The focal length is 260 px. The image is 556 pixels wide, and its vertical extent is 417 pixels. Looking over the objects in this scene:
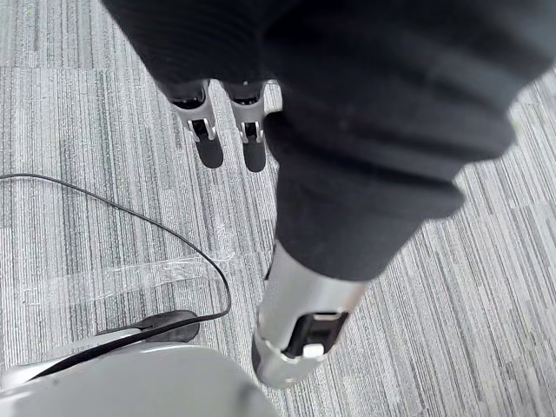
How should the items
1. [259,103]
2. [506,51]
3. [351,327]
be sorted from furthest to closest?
[351,327] > [259,103] > [506,51]

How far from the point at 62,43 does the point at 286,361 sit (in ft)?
2.759

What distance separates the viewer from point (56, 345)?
0.486 meters

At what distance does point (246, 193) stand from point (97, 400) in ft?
1.788

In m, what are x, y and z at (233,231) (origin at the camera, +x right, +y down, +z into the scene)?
(-0.126, 0.037, 0.633)

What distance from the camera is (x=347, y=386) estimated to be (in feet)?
2.146

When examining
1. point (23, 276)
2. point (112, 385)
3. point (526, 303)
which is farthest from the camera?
point (526, 303)

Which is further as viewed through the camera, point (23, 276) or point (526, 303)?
point (526, 303)

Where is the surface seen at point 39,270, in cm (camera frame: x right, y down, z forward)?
(-46.9, 10.4, 50.1)

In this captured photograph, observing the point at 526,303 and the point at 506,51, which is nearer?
the point at 506,51

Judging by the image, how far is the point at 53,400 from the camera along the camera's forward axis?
5.22 inches

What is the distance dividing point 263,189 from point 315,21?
2.124 feet

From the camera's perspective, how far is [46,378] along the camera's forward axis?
0.459 ft

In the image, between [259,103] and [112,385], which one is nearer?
[259,103]

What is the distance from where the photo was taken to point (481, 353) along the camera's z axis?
32.02 inches

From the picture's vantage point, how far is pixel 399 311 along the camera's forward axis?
744 mm

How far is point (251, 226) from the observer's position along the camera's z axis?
65.2cm

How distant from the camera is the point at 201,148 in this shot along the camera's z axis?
0.168m

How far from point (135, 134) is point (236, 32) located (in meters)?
0.668

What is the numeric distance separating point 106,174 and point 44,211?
5.17 inches

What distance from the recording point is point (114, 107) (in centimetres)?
60.4

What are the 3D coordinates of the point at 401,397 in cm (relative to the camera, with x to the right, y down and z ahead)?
(30.3, 47.4, 69.2)

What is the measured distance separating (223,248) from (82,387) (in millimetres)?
476
